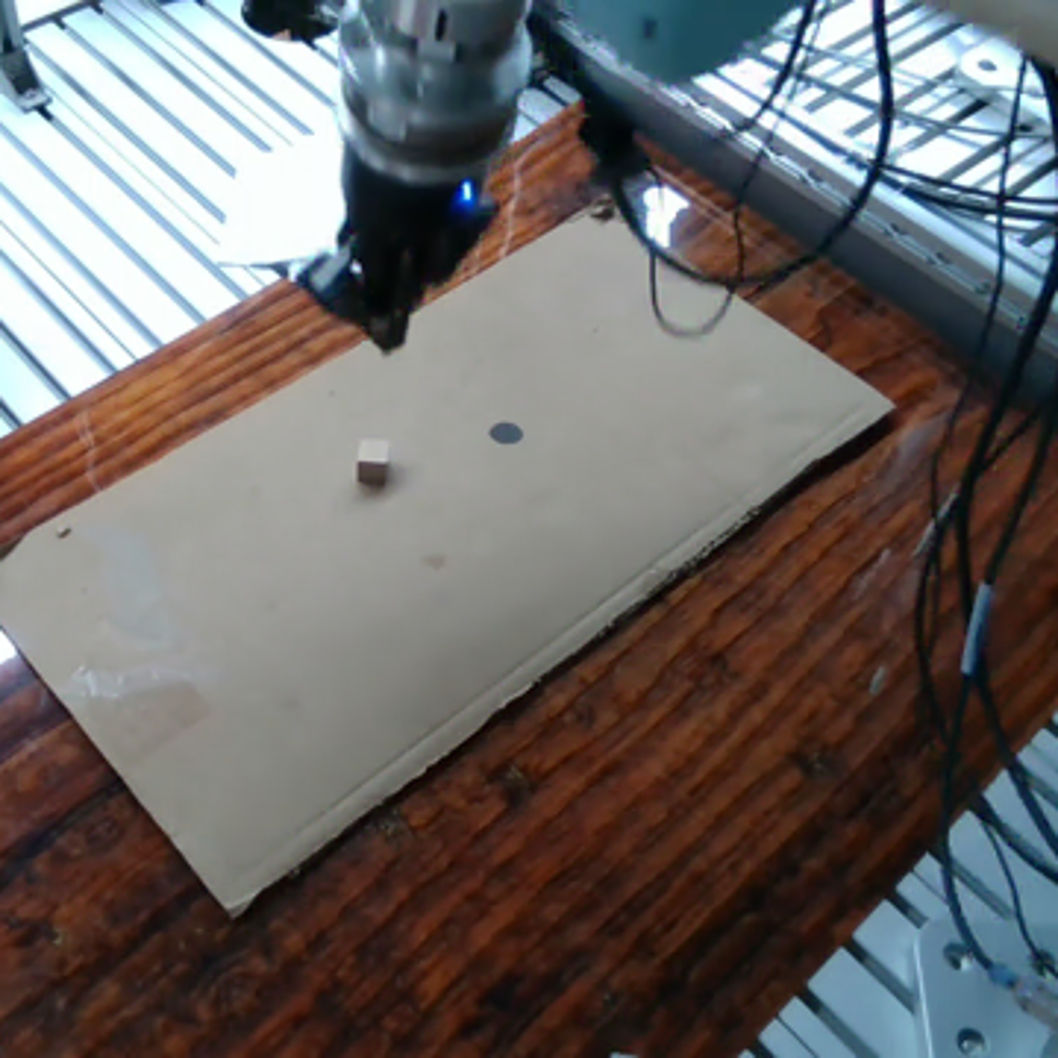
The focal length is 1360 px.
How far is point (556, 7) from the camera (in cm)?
47.1
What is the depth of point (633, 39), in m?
0.443
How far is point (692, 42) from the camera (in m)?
0.450
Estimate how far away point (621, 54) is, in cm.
45.0
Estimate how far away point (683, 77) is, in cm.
46.4
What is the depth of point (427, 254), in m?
0.727
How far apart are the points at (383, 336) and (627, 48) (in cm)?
34.8
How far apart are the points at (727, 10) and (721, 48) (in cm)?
1.7
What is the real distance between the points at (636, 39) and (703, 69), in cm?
3.6
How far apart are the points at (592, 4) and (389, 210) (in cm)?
22.5
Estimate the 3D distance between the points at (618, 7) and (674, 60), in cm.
2.8
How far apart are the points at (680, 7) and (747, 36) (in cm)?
4.3
